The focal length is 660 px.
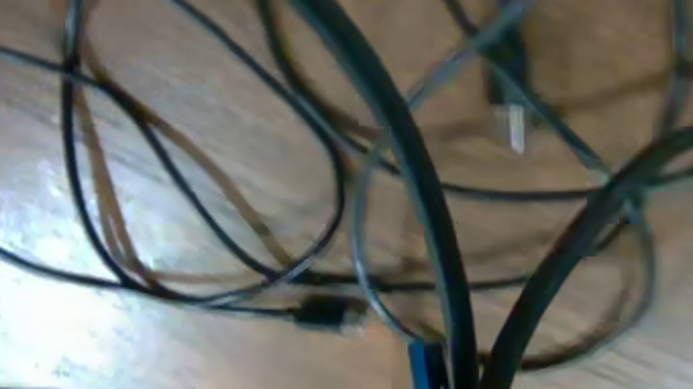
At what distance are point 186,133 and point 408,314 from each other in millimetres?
94

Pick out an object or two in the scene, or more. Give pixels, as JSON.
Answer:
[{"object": "cables", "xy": [210, 214]}]

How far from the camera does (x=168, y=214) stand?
0.789 ft

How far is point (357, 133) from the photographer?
0.682 ft

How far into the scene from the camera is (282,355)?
240mm

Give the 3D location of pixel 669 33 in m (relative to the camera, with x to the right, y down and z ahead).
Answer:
(0.086, -0.044, 0.168)

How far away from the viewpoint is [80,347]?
27.2cm

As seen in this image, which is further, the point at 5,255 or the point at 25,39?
the point at 5,255

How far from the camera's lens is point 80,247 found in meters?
0.258

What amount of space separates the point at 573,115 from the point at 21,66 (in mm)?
184

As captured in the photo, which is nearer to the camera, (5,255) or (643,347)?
(643,347)

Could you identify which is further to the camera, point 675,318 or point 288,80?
point 288,80

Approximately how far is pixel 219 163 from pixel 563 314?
0.401 feet

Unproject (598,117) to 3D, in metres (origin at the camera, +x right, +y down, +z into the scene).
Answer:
(0.071, -0.022, 0.180)

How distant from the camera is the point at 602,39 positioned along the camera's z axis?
17.5cm

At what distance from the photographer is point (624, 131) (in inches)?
7.04

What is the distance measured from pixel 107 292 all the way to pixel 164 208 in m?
0.044

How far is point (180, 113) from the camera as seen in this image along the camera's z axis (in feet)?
0.749
